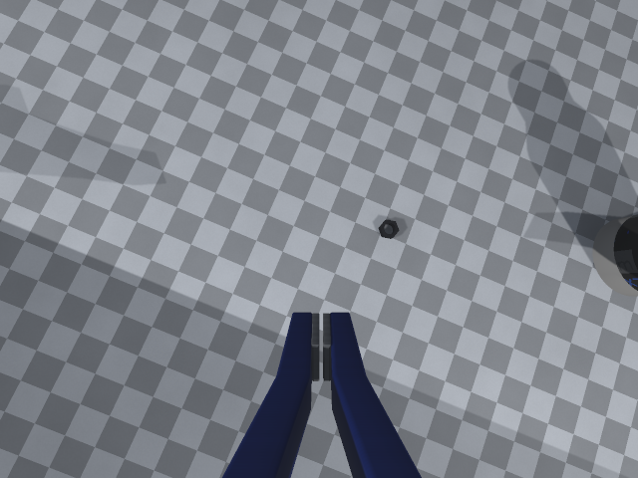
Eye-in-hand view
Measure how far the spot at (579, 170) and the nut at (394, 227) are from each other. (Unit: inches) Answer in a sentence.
The segment joining the spot at (579, 170) and the nut at (394, 227) has a length of 5.0 inches.
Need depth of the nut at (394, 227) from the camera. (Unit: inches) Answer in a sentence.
In camera coordinates, the nut at (394, 227) has a depth of 8.5 inches.
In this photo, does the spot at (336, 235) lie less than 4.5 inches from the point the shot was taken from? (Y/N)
N
